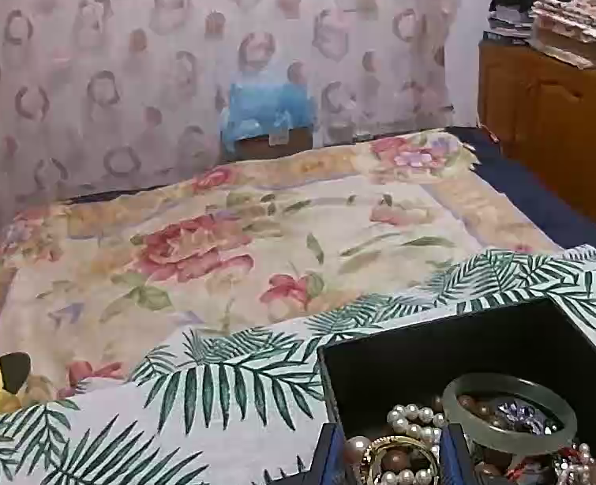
| the floral cover near x=253, y=239 observed depth | 104.2 centimeters. |
| distance from camera to the black box near x=497, y=334 | 23.3 centimeters. |
| the point at x=126, y=396 depth estimate | 29.0 centimeters. |
| the point at x=58, y=364 vs the point at x=36, y=214 closest | The point at x=58, y=364. |
| range to the point at x=79, y=242 | 114.4 centimeters. |
